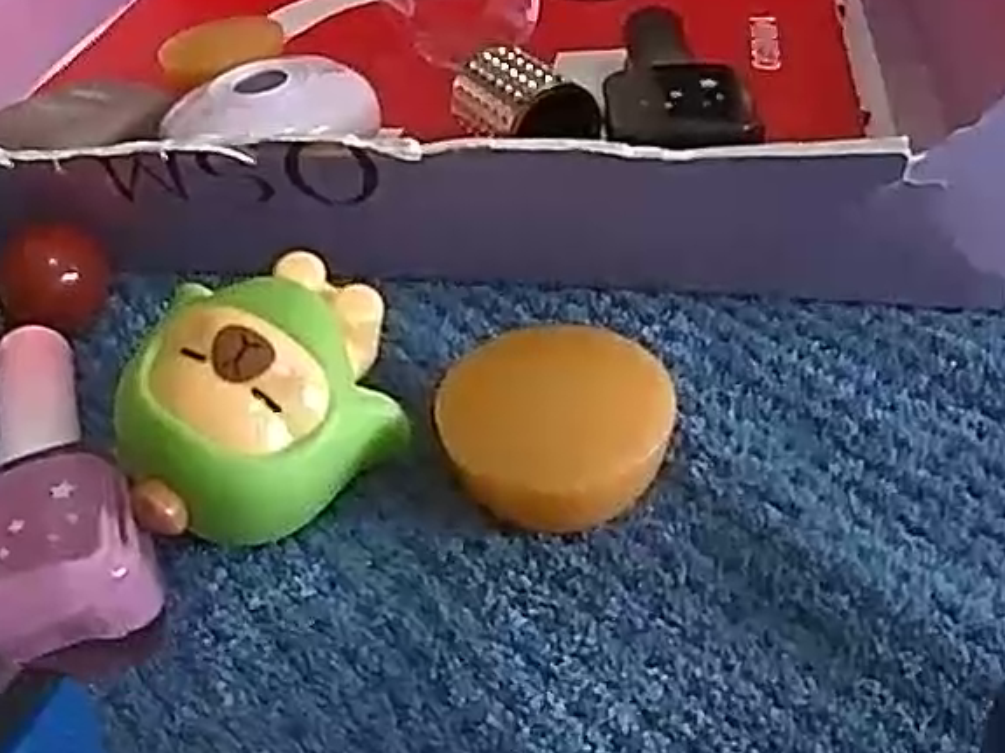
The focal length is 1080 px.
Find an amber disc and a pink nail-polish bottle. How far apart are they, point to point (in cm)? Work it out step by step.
Amber disc: pixel (553, 451), depth ≈ 16.2 cm
Pink nail-polish bottle: pixel (42, 538), depth ≈ 15.0 cm
Offset in the image plane ≈ 7.9 cm
Depth offset = 16.2 − 15.0 = 1.2 cm
Total distance = √(offset in the image plane² + depth offset²) = √(7.9² + 1.2²) = 8.0 cm
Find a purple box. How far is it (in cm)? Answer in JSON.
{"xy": [715, 224], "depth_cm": 19.8}
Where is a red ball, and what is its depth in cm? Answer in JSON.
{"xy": [55, 271], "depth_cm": 20.6}
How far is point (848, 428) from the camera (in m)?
0.183
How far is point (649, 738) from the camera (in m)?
0.141
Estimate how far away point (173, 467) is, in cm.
15.5
